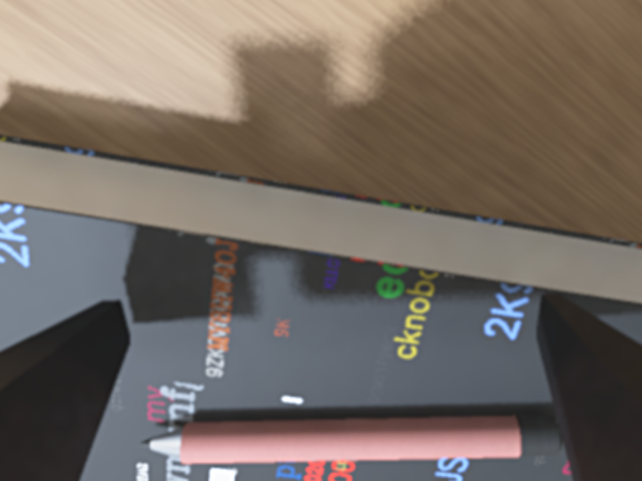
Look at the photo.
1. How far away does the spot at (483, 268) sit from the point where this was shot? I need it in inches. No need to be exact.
Around 5 inches.
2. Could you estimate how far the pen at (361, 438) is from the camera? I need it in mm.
Somewhere near 138 millimeters.
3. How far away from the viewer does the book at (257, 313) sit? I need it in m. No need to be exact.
Maybe 0.13 meters.
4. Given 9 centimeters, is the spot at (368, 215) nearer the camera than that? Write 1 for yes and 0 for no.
0
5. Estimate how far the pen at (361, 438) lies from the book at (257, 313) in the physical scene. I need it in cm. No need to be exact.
Looks like 4 centimeters.
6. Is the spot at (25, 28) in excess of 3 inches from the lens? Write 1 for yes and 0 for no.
1
